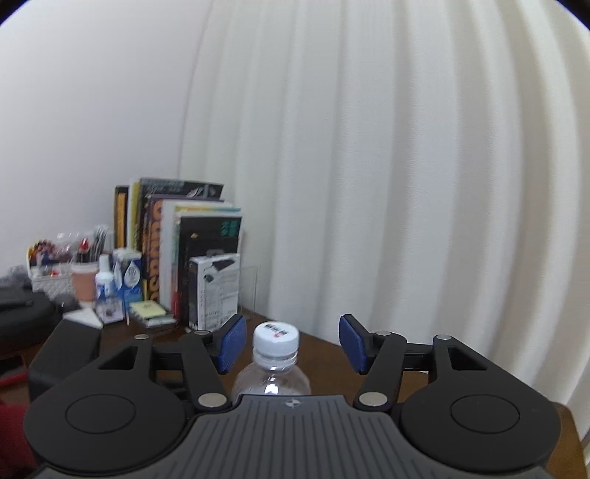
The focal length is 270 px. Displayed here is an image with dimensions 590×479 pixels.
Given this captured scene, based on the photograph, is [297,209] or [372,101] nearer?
[372,101]

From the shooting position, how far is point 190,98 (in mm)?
758

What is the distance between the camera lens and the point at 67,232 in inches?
21.85

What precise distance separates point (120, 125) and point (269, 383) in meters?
0.82

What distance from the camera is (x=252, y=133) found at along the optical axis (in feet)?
2.01

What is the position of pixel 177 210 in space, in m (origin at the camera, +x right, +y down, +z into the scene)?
(-0.233, -0.089, 0.498)

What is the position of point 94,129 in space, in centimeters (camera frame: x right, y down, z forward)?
(-56.7, -35.5, 55.8)

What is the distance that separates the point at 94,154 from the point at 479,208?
3.030 feet

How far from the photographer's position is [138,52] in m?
0.57

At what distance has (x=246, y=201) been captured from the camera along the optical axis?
0.64 m

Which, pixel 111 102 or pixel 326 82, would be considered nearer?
pixel 326 82

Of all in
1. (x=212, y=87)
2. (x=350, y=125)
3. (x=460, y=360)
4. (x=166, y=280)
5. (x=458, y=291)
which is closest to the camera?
(x=460, y=360)

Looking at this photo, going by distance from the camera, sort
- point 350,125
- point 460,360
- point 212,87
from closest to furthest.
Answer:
1. point 460,360
2. point 350,125
3. point 212,87

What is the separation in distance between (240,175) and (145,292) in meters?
0.35

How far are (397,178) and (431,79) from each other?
0.699ft

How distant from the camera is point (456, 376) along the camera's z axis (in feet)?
0.20

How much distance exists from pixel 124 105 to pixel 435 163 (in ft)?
2.71

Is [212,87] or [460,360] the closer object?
[460,360]

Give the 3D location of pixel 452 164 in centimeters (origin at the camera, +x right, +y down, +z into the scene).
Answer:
(27.4, -16.1, 40.9)

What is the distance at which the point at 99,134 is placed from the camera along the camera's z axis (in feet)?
1.88

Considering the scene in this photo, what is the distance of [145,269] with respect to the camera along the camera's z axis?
1.702 feet

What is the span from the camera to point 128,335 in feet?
1.45

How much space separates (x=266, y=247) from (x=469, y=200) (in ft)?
1.45
